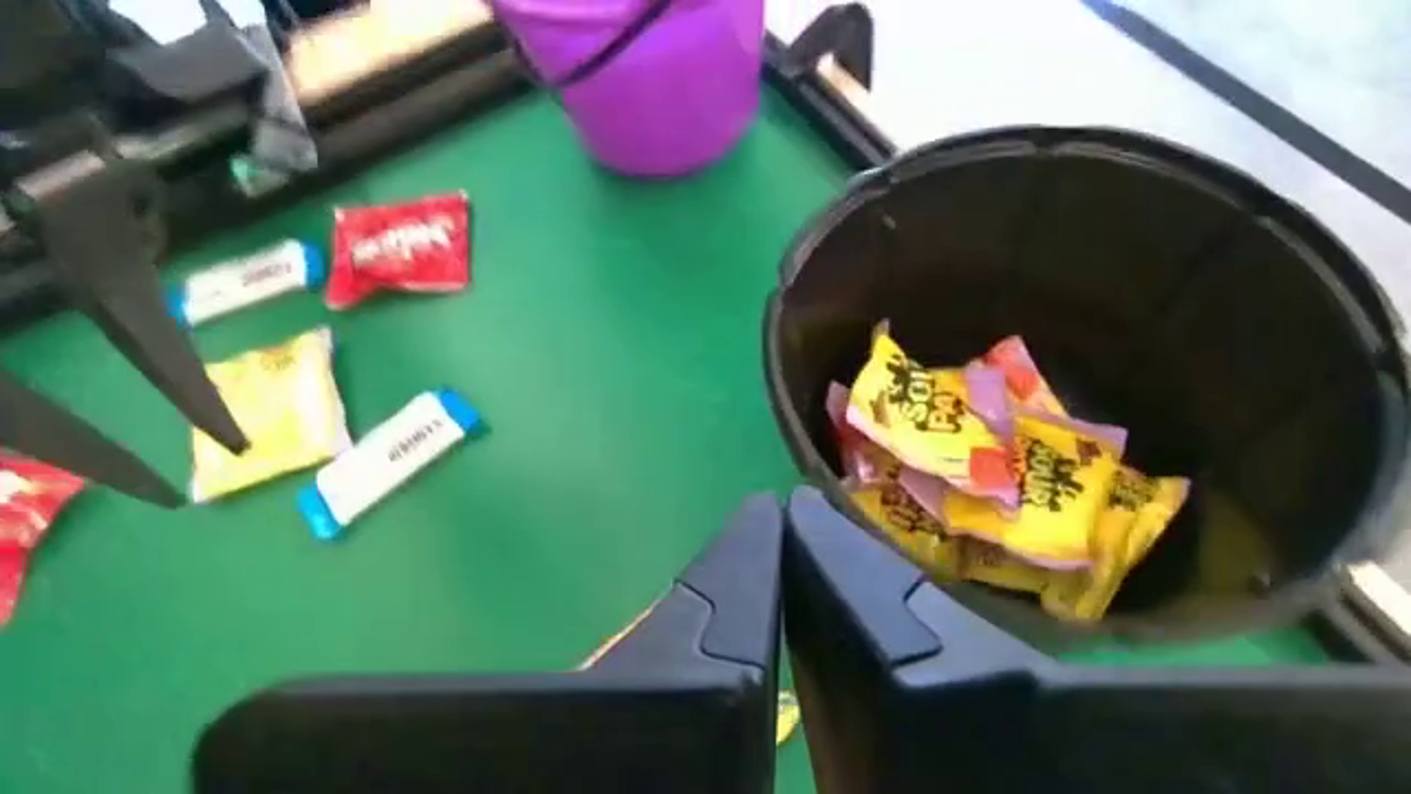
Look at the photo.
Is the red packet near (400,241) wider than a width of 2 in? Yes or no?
Yes.
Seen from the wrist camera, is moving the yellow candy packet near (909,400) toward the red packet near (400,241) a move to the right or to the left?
Left.
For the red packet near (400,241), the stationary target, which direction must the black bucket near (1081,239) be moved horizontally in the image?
Left.
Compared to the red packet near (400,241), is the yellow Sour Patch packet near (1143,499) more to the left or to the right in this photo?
Right.
